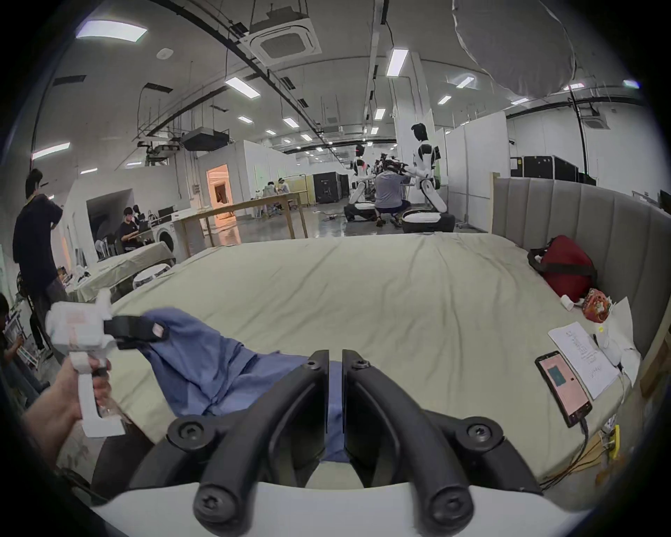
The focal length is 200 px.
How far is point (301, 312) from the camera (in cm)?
47.4
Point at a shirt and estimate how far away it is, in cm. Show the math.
Position in the image: (388, 183)
Endpoints: (375, 189), (402, 189)
Apparent size = 402 - 375 = 27 px
Physical size ~ 41.7 cm
Distance from the camera = focal length * physical size / apparent size = 200 * 41.7 / 27 = 308.9 cm
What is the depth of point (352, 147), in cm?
701.8
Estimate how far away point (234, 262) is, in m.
0.915
